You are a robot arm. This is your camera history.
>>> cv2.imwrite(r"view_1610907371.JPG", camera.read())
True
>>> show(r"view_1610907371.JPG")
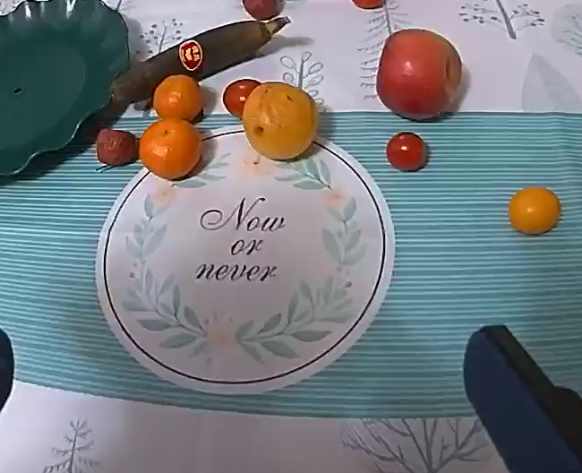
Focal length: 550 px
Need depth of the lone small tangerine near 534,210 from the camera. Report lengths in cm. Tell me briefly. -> Depth: 33.3 centimeters.
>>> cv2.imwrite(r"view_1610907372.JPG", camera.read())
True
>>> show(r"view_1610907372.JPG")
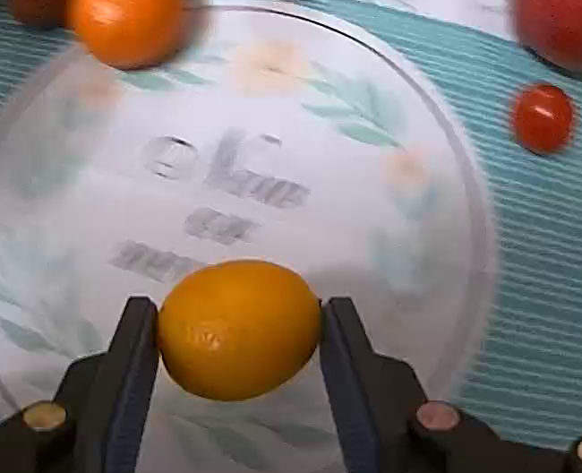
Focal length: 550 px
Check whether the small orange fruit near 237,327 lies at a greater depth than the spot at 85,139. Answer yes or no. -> No.
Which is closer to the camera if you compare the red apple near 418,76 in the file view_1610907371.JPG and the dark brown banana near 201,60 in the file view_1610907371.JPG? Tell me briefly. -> It looks like the red apple is nearer.
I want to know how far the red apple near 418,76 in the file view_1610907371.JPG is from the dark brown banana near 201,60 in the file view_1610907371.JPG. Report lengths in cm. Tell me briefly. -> My estimate is 17.9 centimeters.
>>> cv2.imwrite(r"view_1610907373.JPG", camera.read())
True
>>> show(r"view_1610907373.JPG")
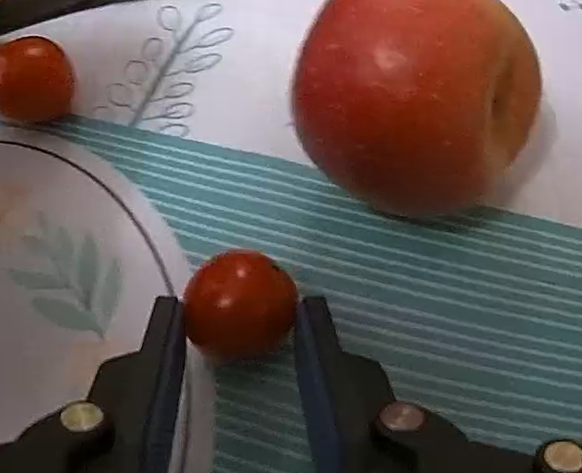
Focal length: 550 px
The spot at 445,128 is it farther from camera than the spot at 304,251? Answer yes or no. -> No.
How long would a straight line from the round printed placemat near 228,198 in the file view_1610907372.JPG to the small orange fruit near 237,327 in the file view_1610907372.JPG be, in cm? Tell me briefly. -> Around 9.2 centimeters, point to point.
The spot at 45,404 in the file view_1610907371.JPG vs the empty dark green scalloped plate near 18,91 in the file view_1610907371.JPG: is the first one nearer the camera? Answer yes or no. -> Yes.
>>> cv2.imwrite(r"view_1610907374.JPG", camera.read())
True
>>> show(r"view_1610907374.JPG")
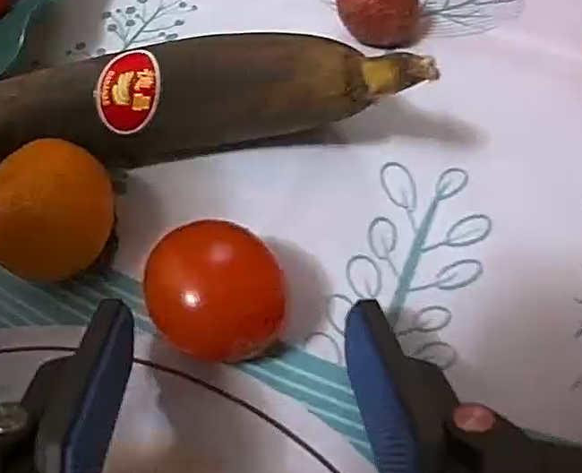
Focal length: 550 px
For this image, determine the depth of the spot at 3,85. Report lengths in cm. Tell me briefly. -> Around 14.5 centimeters.
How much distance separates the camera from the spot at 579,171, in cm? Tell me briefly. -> Looks like 15.9 centimeters.
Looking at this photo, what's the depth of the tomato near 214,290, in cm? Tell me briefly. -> I'd estimate 11.8 centimeters.
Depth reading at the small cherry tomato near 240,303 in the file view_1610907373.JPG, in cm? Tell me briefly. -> The camera is 12.2 centimeters from the small cherry tomato near 240,303 in the file view_1610907373.JPG.
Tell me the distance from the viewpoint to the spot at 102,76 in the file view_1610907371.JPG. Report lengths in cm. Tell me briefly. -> It's 44.9 centimeters away.
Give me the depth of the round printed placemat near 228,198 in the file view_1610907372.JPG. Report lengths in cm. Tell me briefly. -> About 19.3 centimeters.
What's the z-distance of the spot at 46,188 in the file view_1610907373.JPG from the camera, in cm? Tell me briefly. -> Maybe 16.9 centimeters.
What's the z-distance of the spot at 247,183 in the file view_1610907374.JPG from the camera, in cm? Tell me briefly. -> Looks like 16.4 centimeters.
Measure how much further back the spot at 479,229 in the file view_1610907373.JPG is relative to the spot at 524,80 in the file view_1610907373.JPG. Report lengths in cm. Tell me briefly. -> Something like 2.9 centimeters.
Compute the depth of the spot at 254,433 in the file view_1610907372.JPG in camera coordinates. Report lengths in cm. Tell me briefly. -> The camera is 16.6 centimeters from the spot at 254,433 in the file view_1610907372.JPG.
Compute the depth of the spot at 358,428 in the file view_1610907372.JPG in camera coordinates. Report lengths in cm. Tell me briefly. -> Roughly 8.8 centimeters.
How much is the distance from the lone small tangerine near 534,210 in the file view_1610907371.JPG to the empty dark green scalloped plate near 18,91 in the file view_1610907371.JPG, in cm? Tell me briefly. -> Just about 45.4 centimeters.
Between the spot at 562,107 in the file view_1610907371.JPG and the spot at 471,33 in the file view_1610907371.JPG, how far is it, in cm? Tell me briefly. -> roughly 11.0 centimeters
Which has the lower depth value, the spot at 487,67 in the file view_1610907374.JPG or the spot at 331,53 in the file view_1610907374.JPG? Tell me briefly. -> The spot at 331,53 in the file view_1610907374.JPG.
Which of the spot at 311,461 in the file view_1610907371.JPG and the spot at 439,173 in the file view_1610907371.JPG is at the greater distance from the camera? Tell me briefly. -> The spot at 439,173 in the file view_1610907371.JPG sits farther back.
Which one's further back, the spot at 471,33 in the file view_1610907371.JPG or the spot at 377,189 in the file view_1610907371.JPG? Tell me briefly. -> The spot at 471,33 in the file view_1610907371.JPG is further away.
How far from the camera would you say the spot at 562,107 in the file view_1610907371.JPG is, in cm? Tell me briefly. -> About 40.0 centimeters from the camera.
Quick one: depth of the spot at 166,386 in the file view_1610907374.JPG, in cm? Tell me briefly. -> Roughly 13.2 centimeters.
